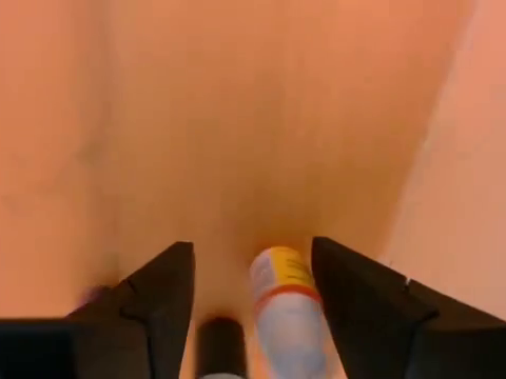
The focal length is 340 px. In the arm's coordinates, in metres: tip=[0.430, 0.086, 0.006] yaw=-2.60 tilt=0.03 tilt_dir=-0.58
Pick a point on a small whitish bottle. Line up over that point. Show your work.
Small whitish bottle: at (286, 300)
Where the gripper would land: (255, 248)
Gap right in the image: about 0.004 m
Gap up in the image: about 0.003 m
Image right, in the arm's axes = (cos(yaw), sin(yaw)) = (cos(-2.60), sin(-2.60)) = (-0.857, -0.516)
Image up, in the arm's axes = (-sin(yaw), cos(yaw)) = (0.516, -0.857)
Move = gap right * image right + gap up * image up = 0.004 * (-0.857, -0.516) + 0.003 * (0.516, -0.857) = (-0.002, -0.005) m
Goal = tip + move = (0.430, 0.086) + (-0.002, -0.005) = (0.428, 0.081) m
Distance to move = sqrt((-0.002)^2 + (-0.005)^2) = 0.005 m
Already lined up (within 0.02 m)? 0.005 < 0.02, so yes
